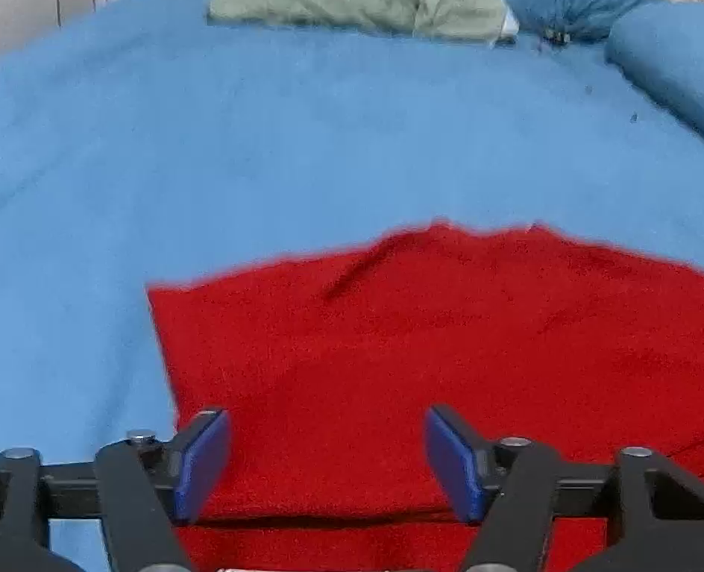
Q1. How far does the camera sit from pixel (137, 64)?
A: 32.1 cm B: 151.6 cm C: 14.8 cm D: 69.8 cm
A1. D

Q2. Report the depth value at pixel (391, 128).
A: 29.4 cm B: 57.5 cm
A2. B

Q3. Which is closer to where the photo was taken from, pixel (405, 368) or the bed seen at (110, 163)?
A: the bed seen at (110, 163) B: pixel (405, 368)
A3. B

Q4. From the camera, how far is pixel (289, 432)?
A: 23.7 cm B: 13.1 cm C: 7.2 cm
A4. A

